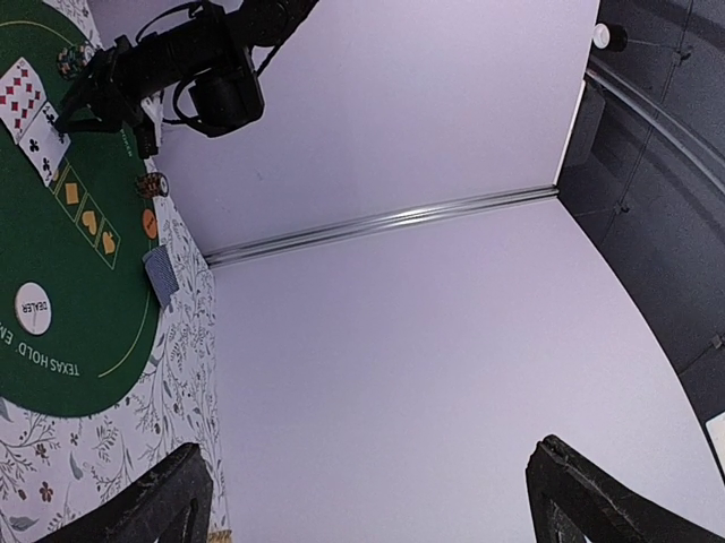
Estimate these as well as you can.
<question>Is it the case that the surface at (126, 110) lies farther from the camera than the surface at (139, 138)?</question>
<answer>no</answer>
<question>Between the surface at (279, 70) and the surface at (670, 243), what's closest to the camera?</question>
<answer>the surface at (279, 70)</answer>
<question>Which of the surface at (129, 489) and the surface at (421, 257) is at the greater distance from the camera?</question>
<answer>the surface at (421, 257)</answer>
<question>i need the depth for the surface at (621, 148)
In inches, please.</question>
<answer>roughly 103.4 inches</answer>
